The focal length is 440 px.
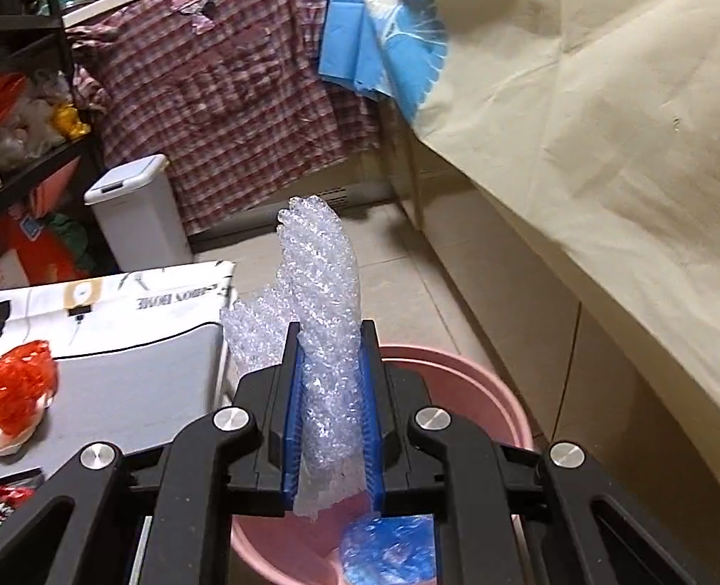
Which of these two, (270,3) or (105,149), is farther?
(105,149)

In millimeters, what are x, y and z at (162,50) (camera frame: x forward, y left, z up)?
(953, 525, 636)

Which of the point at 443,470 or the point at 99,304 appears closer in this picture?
the point at 443,470

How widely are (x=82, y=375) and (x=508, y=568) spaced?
1.511ft

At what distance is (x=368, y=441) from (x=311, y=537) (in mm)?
458

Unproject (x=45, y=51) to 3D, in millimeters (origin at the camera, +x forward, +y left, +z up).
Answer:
(868, 901, 659)

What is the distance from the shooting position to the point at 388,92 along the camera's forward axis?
62.5 centimetres

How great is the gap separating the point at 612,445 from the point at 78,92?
133.1 cm

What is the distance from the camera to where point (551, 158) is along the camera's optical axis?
0.742 feet

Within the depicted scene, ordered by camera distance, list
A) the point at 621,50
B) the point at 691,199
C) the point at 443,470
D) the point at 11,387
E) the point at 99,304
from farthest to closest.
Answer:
the point at 99,304, the point at 11,387, the point at 621,50, the point at 691,199, the point at 443,470

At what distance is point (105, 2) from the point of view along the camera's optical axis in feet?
2.782

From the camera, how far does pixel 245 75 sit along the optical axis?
3.404 ft

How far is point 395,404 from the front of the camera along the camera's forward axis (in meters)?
0.090

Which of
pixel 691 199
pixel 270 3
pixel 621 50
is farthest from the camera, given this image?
pixel 270 3

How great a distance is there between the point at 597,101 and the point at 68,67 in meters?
1.284

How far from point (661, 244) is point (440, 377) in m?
0.277

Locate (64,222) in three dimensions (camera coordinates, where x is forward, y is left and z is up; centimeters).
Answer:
(99.7, 81.1, 16.8)

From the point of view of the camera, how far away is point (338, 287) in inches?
4.50

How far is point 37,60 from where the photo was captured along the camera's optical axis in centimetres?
87.4

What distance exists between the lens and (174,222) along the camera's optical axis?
1138 mm

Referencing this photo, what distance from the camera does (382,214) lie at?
50.89 inches

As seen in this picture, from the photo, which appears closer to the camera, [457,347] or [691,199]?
[691,199]

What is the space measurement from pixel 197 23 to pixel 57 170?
0.533 metres
